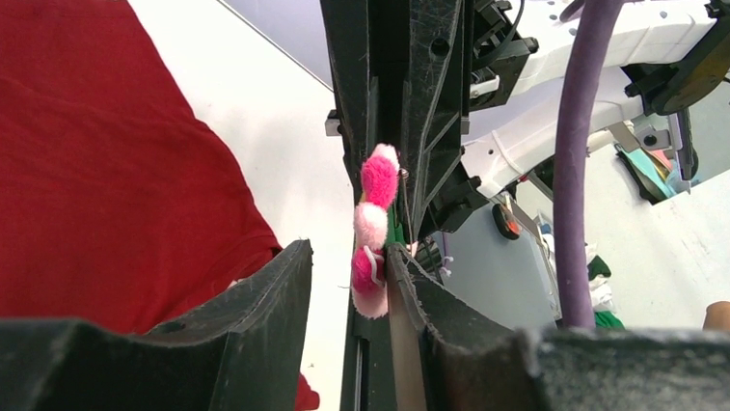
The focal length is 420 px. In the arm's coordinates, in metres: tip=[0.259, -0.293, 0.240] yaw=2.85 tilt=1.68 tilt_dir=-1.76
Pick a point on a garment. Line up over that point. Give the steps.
Garment: pixel (113, 230)
Going straight down, the gripper lands at: (347, 249)
Offset right in the image ≈ -0.062 m
Offset up in the image ≈ 0.124 m
Image right, in the arm's axes = (cos(yaw), sin(yaw)) = (cos(2.85), sin(2.85)) = (-0.958, 0.287)
Image up, in the arm's axes = (-sin(yaw), cos(yaw)) = (-0.287, -0.958)
Move = offset right × image right + offset up × image up = -0.062 × (-0.958, 0.287) + 0.124 × (-0.287, -0.958) = (0.024, -0.137) m
Goal = tip + move = (0.259, -0.293) + (0.024, -0.137) = (0.283, -0.430) m
Length of the move = √(0.024² + (-0.137)²) = 0.139 m
Lined up already (within 0.02 m)? 0.139 ≥ 0.02, so no
